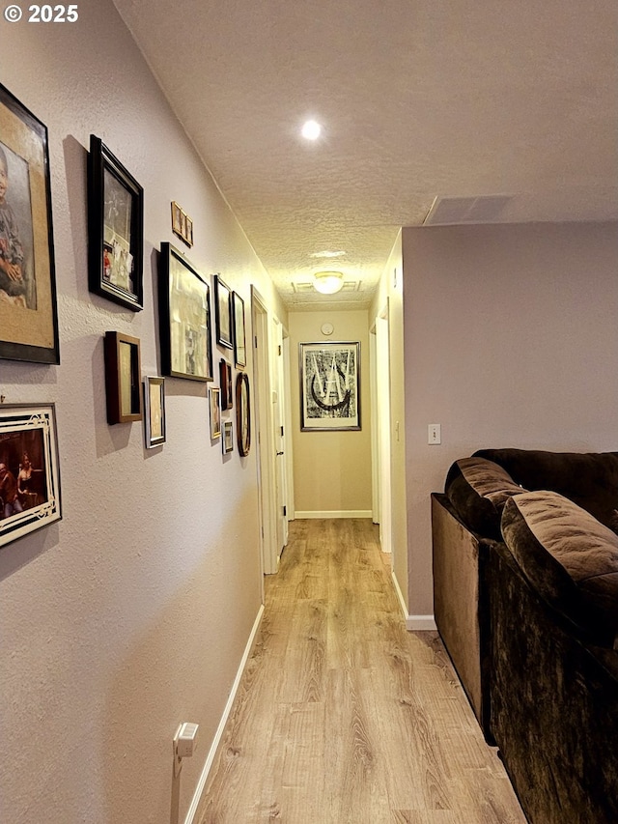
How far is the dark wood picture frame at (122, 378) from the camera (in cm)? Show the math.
Opposite edges: (120, 332), (124, 423)
True span ≈ 20.8 cm
Apparent span = sqrt((124 - 120)^2 + (423 - 332)^2) = 91 px
Focal length ≈ 520 px
Distance from the camera = focal length * true span / apparent span = 520 * 20.8 / 91 = 118.9 cm
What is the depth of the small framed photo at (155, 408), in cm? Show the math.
Opposite edges: (153, 376), (155, 448)
True span ≈ 19.5 cm
Apparent span = sqrt((155 - 153)^2 + (448 - 376)^2) = 72 px
Distance from the camera = focal length * true span / apparent span = 520 * 19.5 / 72 = 140.8 cm
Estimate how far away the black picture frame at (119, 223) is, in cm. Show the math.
Opposite edges: (101, 139), (100, 297)
True span ≈ 35.4 cm
Apparent span = sqrt((101 - 100)^2 + (297 - 139)^2) = 158 px
Distance from the camera = focal length * true span / apparent span = 520 * 35.4 / 158 = 116.5 cm
